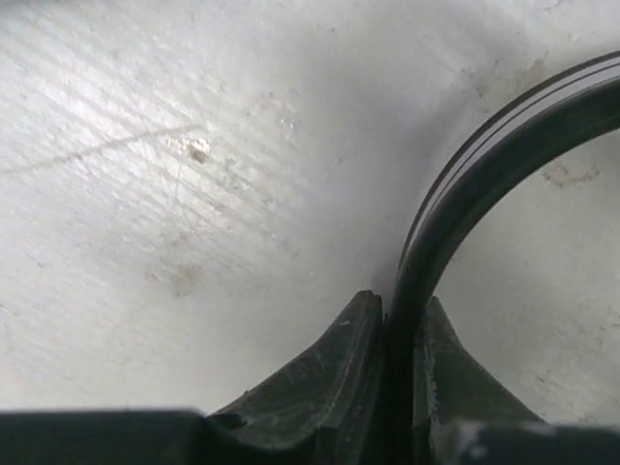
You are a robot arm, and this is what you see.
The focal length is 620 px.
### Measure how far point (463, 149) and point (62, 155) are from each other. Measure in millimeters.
90

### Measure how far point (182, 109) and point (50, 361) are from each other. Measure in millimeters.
74

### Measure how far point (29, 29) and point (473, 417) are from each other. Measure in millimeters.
122

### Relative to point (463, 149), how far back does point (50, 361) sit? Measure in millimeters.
30

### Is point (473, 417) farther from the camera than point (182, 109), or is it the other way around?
point (182, 109)

